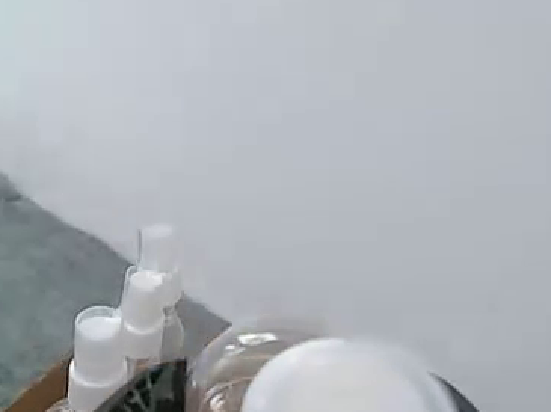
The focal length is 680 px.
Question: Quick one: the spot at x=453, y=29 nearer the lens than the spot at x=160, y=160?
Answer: Yep

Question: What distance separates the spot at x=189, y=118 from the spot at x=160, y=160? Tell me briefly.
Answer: Best guess: 5.3 cm.

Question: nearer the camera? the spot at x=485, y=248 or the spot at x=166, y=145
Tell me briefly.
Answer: Looks like the spot at x=485, y=248.

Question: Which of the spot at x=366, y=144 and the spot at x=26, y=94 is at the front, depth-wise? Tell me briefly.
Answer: The spot at x=366, y=144 is the nearer one.

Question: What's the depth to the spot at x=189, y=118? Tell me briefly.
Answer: 61.8 cm, roughly.

